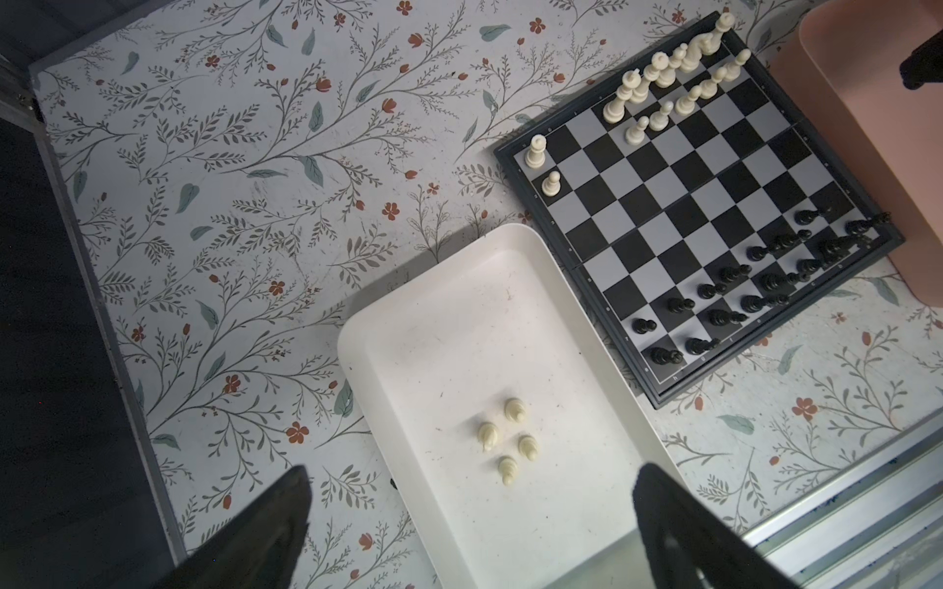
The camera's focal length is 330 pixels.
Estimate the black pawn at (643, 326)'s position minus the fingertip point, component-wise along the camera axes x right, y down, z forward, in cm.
(14.2, -2.7, 17.7)
